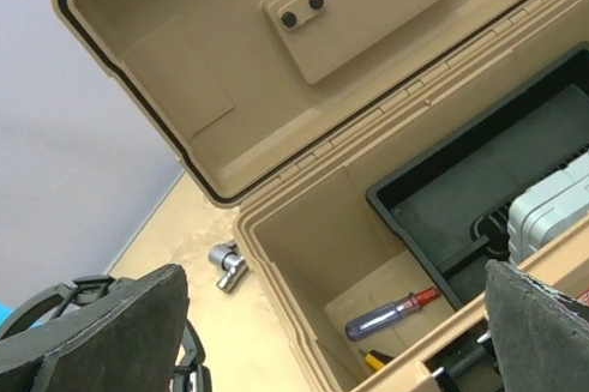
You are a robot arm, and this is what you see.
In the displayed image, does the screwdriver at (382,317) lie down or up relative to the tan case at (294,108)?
down
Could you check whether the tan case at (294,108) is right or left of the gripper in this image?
left
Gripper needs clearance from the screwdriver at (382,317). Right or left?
left
